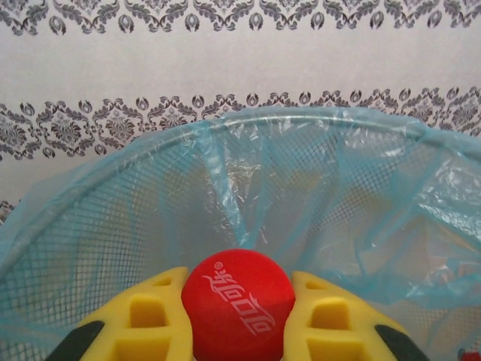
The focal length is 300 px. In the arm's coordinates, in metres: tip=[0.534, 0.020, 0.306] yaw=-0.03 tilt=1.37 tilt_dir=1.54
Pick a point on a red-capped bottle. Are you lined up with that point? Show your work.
Red-capped bottle: at (239, 301)
Spot straight below the gripper: (238, 290)
Error right in the image ≈ -0.001 m
Error up in the image ≈ -0.014 m
Image right, in the arm's axes = (cos(yaw), sin(yaw)) = (cos(-0.03), sin(-0.03)) = (1.000, -0.030)
Image up, in the arm's axes = (-sin(yaw), cos(yaw)) = (0.030, 1.000)
Move = error right · image right + error up · image up = -0.001 · (1.000, -0.030) + (-0.014) · (0.030, 1.000) = (-0.001, -0.014) m
Goal = tip + move = (0.534, 0.020) + (-0.001, -0.014) = (0.533, 0.006) m
Length of the move = √((-0.001)² + (-0.014)²) = 0.014 m
Lined up (within 0.02 m)? 0.014 < 0.02, so yes
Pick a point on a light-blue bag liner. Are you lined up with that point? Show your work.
Light-blue bag liner: at (316, 195)
Spot straight below the gripper: (238, 290)
Error right in the image ≈ 0.053 m
Error up in the image ≈ 0.099 m
Image right, in the arm's axes = (cos(yaw), sin(yaw)) = (cos(-0.03), sin(-0.03)) = (1.000, -0.030)
Image up, in the arm's axes = (-sin(yaw), cos(yaw)) = (0.030, 1.000)
Move = error right · image right + error up · image up = 0.053 · (1.000, -0.030) + 0.099 · (0.030, 1.000) = (0.056, 0.097) m
Goal = tip + move = (0.534, 0.020) + (0.056, 0.097) = (0.590, 0.117) m
Length of the move = √(0.056² + 0.097²) = 0.112 m
Lined up (within 0.02 m)? 0.112 ≥ 0.02, so no
